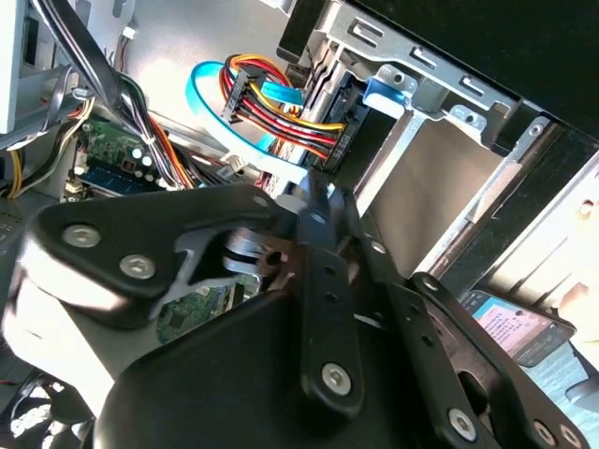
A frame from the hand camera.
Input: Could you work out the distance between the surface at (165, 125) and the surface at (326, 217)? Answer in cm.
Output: 23.7 cm.
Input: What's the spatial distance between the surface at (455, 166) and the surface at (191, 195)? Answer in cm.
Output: 17.6 cm.
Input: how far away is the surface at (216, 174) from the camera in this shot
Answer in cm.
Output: 27.4 cm.
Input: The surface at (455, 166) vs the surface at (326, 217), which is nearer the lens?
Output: The surface at (326, 217).
